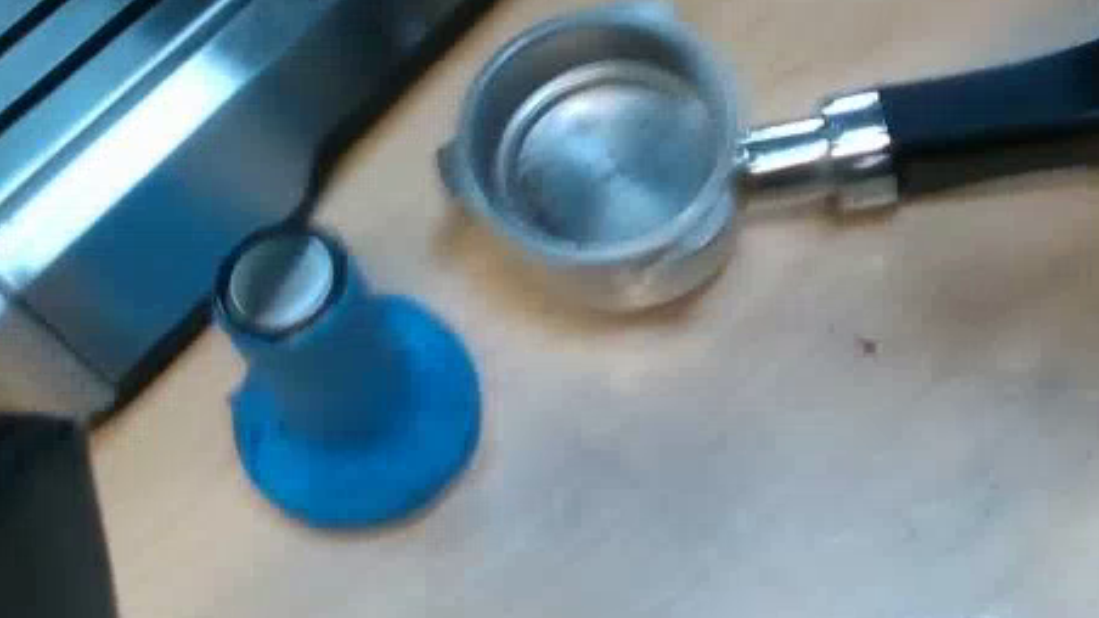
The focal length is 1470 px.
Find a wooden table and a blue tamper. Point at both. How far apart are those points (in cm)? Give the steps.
Wooden table: at (825, 529), depth ≈ 29.6 cm
Blue tamper: at (351, 395), depth ≈ 27.4 cm
Offset across the image ≈ 9.6 cm
Depth offset = 29.6 - 27.4 = 2.2 cm
Distance = √(offset across the image² + depth offset²) = √(9.6² + 2.2²) = 9.8 cm
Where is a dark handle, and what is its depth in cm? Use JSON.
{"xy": [1044, 103], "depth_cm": 31.2}
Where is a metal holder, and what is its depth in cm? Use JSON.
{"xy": [609, 149], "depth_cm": 32.2}
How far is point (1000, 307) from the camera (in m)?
0.318
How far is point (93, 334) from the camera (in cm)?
29.6
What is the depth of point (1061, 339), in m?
0.313
